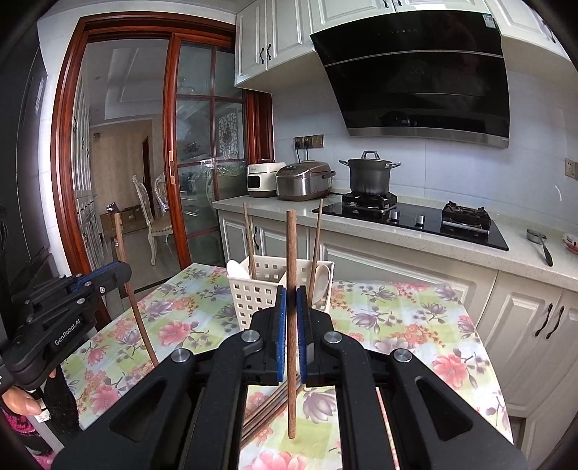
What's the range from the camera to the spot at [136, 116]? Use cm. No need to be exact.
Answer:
I'd say 338 cm.
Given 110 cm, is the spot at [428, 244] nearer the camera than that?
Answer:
yes
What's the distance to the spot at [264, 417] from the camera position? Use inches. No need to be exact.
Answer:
It's about 9 in away.
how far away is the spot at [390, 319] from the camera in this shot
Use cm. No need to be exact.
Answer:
41 cm, roughly.
